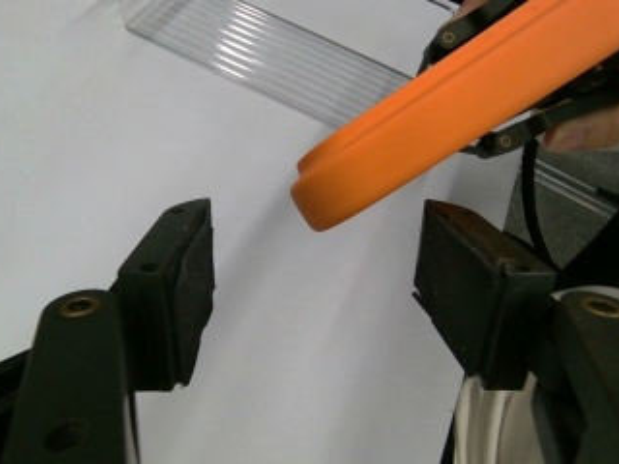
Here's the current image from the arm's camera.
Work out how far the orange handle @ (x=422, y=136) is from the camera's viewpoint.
7.2 cm, roughly.
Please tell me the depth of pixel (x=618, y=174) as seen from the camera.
Looks like 125.2 cm.
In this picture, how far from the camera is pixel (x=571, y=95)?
It's 18.5 cm away.
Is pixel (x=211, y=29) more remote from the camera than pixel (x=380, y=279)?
Yes.
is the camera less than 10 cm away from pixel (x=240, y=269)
No.
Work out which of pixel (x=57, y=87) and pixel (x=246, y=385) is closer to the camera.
That would be pixel (x=246, y=385).
